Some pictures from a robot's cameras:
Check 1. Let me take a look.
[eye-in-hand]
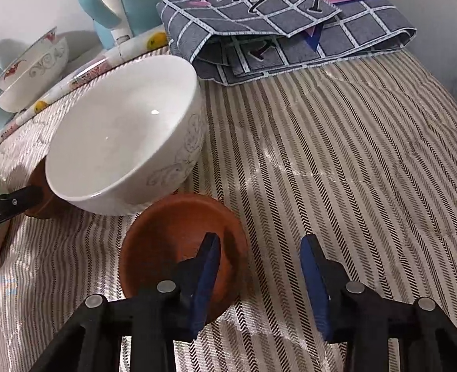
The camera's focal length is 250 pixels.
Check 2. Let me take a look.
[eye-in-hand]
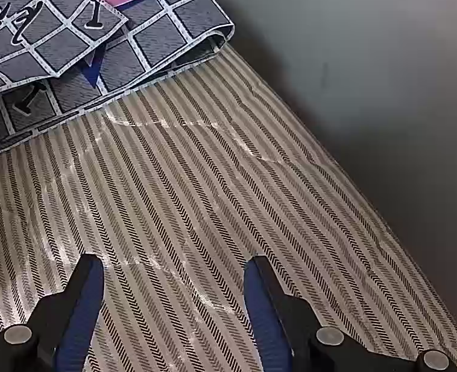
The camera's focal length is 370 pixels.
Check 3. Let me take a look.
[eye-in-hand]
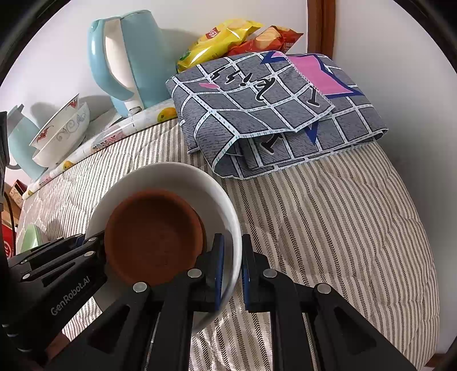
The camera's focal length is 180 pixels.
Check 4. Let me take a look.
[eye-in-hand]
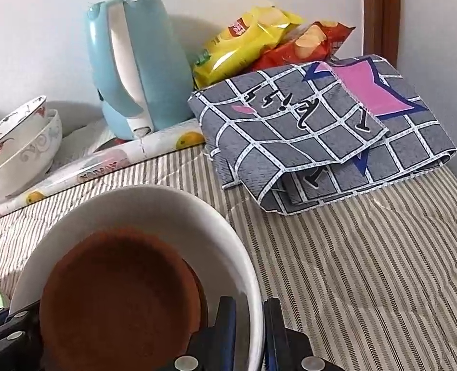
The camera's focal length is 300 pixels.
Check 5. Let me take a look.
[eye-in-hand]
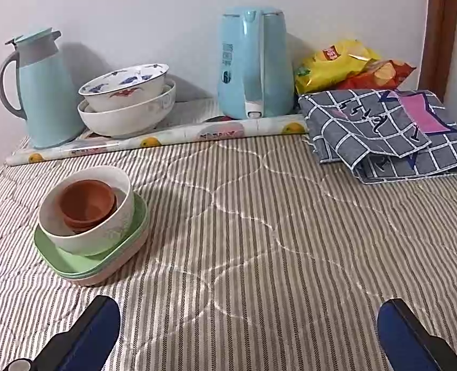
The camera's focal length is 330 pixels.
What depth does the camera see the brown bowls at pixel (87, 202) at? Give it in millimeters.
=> 381 mm.
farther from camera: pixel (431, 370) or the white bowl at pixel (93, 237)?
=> The white bowl at pixel (93, 237).
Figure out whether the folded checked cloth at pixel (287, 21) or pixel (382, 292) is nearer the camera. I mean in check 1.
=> Pixel (382, 292).
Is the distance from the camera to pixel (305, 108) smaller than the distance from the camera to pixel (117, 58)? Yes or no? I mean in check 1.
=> Yes.
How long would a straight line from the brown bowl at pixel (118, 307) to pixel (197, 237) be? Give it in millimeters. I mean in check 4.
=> 49 mm.
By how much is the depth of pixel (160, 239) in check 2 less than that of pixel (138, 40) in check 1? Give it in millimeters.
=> 74 mm.
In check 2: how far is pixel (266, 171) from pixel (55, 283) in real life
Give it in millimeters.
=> 147 mm.
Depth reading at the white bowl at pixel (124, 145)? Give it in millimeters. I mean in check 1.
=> 181 mm.
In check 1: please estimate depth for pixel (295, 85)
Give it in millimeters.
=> 197 mm.
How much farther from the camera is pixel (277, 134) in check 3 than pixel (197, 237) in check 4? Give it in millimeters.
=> 56 mm.
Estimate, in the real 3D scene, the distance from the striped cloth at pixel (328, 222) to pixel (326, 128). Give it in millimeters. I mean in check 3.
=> 117 mm.
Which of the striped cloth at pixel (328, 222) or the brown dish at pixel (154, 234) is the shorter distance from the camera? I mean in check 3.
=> The brown dish.
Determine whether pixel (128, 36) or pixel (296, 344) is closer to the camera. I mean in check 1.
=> Pixel (296, 344).
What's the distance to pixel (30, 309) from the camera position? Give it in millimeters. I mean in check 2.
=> 179 mm.
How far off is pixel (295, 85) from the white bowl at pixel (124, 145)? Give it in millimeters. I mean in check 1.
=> 152 mm.
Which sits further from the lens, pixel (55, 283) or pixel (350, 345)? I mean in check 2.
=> Pixel (55, 283).
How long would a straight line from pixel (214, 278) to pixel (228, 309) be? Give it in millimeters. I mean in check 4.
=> 26 mm.
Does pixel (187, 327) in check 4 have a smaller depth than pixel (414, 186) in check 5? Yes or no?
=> Yes.
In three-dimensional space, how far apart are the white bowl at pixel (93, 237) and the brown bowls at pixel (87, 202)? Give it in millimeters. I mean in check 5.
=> 76 mm.
